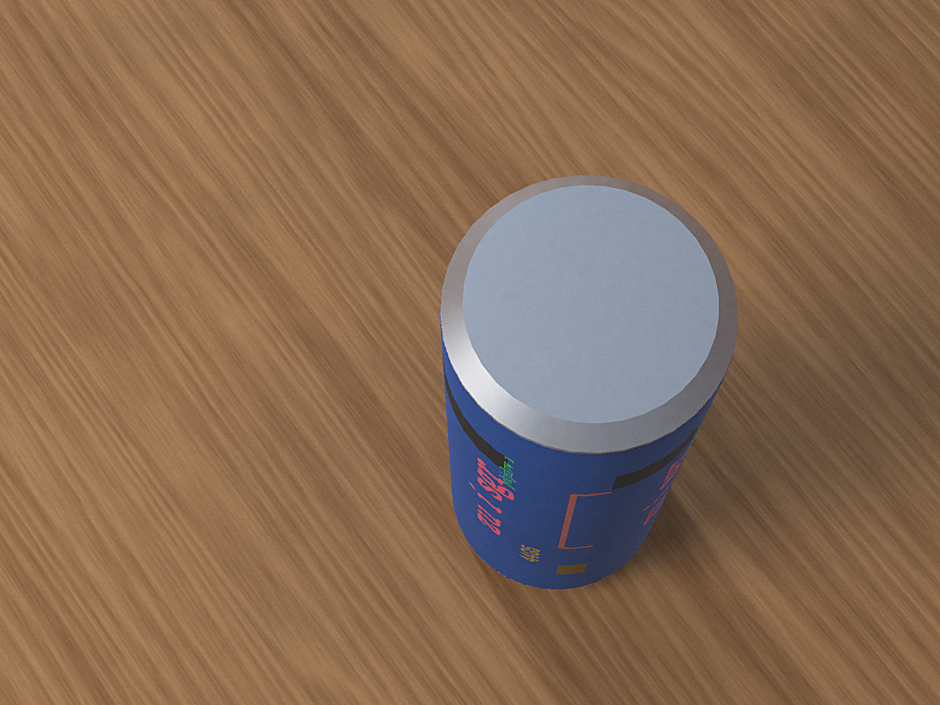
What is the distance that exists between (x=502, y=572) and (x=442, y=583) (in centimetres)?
1.7

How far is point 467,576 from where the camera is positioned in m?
0.376

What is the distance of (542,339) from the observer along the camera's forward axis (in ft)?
0.836

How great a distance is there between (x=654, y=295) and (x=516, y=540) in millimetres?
90

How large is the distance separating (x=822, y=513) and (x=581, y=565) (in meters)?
0.075

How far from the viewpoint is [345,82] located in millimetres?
425

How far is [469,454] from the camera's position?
29.3cm

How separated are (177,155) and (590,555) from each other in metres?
0.172

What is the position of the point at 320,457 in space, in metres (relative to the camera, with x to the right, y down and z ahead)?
(-0.039, 0.028, 0.387)

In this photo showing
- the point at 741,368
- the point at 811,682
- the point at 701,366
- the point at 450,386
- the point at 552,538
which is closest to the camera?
the point at 701,366

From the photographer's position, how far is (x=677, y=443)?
0.268 meters

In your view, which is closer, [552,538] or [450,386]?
[450,386]

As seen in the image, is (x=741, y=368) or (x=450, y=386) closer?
(x=450, y=386)

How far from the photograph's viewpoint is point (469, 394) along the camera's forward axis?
25.7 cm

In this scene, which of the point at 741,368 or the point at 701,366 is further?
the point at 741,368

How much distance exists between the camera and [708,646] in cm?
37.0

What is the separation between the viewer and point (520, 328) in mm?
256

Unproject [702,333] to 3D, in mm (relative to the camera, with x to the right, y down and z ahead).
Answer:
(40, -3, 255)

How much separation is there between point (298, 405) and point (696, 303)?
0.529 feet

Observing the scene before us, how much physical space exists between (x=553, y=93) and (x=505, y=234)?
0.171m

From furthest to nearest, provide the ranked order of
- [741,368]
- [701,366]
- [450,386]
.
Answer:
[741,368] > [450,386] > [701,366]

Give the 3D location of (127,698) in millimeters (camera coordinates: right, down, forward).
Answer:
(-86, 86, 366)

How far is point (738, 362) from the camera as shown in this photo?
395mm
